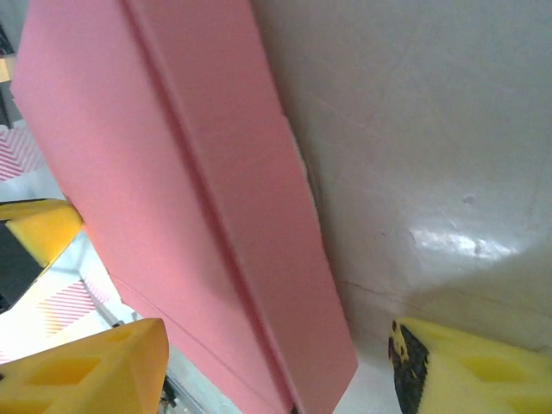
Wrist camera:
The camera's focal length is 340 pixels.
Prompt: How far off is the spot at (178, 201) from whoever took this picture?
Response: 8.4 cm

Prompt: Depth order question: does the spot at (191, 43) come after the spot at (310, 287) going away from the camera?
Response: No

Prompt: Let me know whether the spot at (287, 35) is farther from the camera than 3 cm.
Response: Yes

Prompt: Determine whether the spot at (335, 262) is positioned farther from the camera than the spot at (502, 253).
Response: Yes

Prompt: what depth is the spot at (147, 318) at
Response: 8.8 cm

Prompt: What is the direct line distance between the spot at (178, 201) and the spot at (147, 318)?
Response: 3.2 cm

